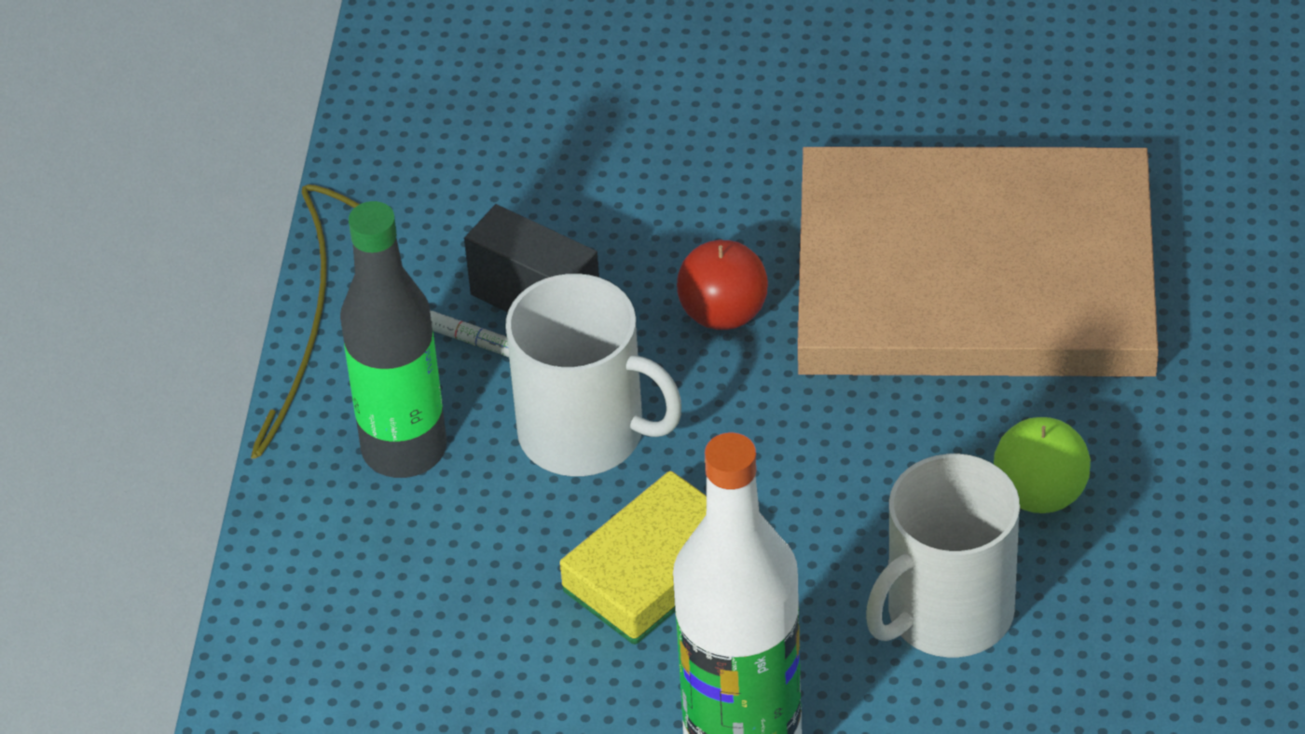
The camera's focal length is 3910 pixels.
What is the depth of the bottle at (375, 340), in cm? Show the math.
Actual span ≈ 6.0 cm
Endpoints: (344, 346), (432, 332)
Span in pixels = √((432 - 344)² + (346 - 332)²) = 89 px
Depth = focal length × actual span / span in pixels = 3910 × 6.0 / 89 = 263.6 cm
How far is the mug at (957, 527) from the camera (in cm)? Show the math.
Actual span ≈ 13.4 cm
Endpoints: (931, 653), (972, 457)
Span in pixels = √((972 - 931)² + (653 - 457)²) = 200 px
Depth = focal length × actual span / span in pixels = 3910 × 13.4 / 200 = 262.0 cm
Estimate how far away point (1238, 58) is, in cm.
292.6
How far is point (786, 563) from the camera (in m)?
2.379
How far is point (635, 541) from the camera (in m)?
2.608
